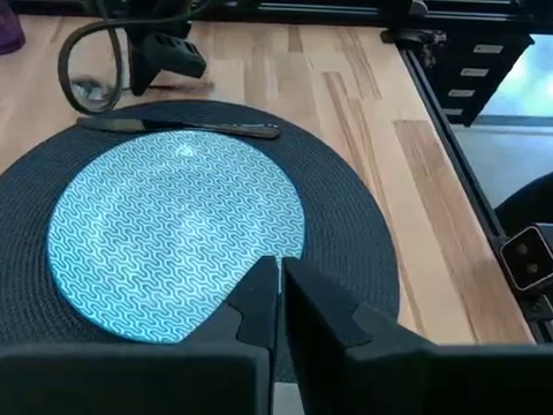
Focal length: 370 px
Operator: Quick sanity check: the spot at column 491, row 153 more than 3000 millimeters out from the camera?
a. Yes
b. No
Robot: b.
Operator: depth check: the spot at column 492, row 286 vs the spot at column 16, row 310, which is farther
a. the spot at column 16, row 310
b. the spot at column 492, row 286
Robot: b.
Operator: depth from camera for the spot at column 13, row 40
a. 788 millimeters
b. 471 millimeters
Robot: b.
